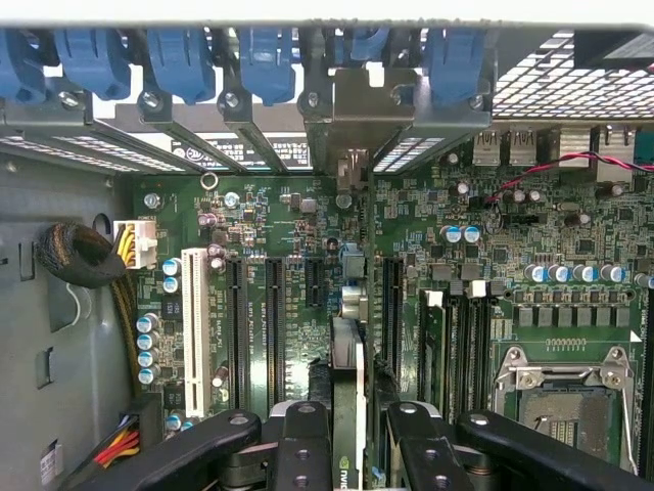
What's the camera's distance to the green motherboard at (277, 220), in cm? Roughly 21.1 cm
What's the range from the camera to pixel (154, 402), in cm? Roughly 20.7 cm
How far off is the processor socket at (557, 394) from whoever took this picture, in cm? Roughly 21.6 cm
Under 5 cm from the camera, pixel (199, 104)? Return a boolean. False
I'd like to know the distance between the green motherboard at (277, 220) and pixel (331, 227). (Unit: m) Roughly 0.029 m
